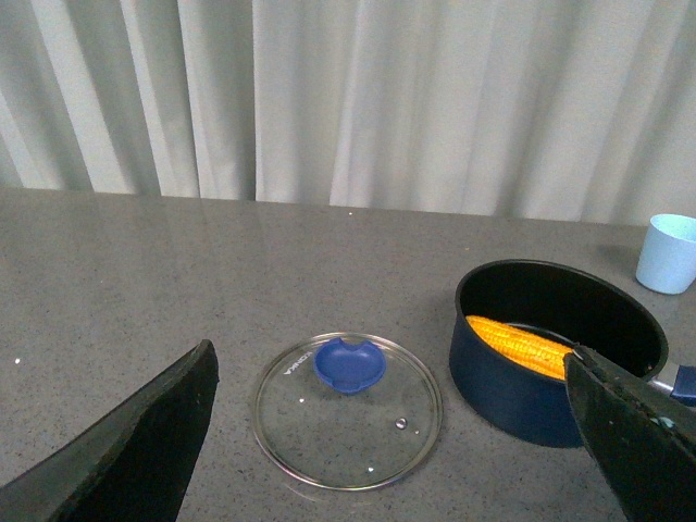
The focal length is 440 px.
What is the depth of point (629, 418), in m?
0.079
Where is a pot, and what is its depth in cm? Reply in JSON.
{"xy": [561, 303], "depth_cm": 45.1}
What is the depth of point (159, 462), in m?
0.076
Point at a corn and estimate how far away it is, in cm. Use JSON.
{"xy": [530, 350], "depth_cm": 36.3}
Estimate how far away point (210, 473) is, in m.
0.329
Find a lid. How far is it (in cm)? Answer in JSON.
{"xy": [349, 407], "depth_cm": 38.6}
